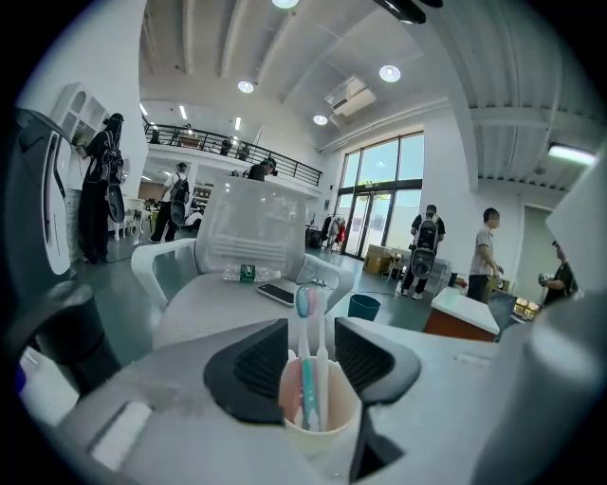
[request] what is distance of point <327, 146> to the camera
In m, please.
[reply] Roughly 5.17 m.
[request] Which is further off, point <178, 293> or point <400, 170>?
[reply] Point <400, 170>.
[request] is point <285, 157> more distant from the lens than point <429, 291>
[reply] Yes.
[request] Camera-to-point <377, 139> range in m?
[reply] Roughly 3.86 m.
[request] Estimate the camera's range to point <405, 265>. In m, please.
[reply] Roughly 2.86 m.
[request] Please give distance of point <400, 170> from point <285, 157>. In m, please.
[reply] Roughly 4.20 m.
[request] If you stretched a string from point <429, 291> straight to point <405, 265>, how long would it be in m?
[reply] Roughly 0.76 m.
